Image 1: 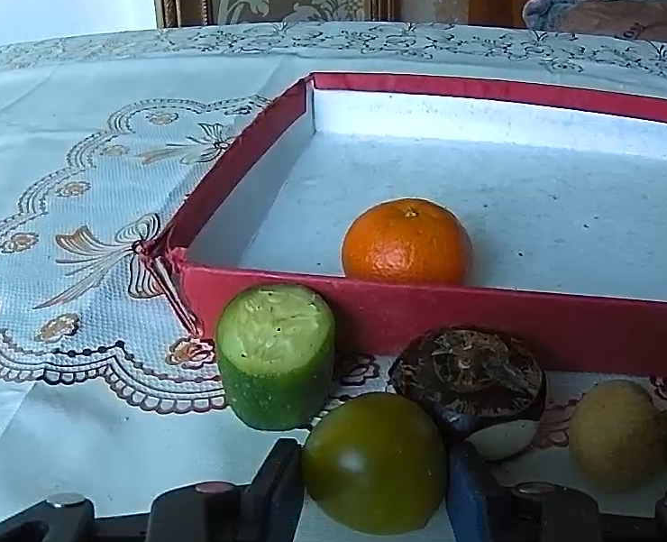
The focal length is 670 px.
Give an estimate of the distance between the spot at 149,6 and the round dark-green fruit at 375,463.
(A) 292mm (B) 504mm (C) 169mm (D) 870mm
D
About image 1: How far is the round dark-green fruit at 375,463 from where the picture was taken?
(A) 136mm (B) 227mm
A
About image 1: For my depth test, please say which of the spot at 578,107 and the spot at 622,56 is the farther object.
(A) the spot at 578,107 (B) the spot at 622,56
B
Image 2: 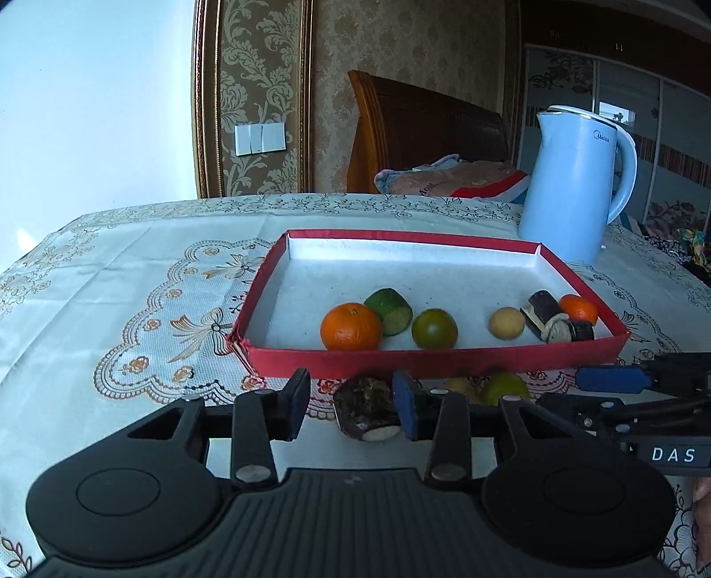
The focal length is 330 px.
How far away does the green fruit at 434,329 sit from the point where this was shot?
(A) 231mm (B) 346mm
A
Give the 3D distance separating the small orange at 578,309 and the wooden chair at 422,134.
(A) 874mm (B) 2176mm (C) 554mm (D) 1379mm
D
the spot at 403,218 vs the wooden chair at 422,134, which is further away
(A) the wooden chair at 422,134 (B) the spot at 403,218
A
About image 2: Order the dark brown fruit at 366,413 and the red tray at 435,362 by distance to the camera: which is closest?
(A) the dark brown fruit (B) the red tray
A
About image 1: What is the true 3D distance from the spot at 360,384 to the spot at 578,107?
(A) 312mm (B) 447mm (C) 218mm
C
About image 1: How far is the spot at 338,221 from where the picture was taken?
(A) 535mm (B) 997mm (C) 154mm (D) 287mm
D
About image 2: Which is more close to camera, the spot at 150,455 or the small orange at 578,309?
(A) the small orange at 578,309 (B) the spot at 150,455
B
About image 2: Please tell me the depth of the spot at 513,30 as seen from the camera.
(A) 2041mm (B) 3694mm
A
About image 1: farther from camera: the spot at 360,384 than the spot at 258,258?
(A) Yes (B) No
B
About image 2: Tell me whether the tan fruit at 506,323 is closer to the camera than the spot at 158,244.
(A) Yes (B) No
A
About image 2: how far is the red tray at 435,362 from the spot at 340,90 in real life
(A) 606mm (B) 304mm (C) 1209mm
C
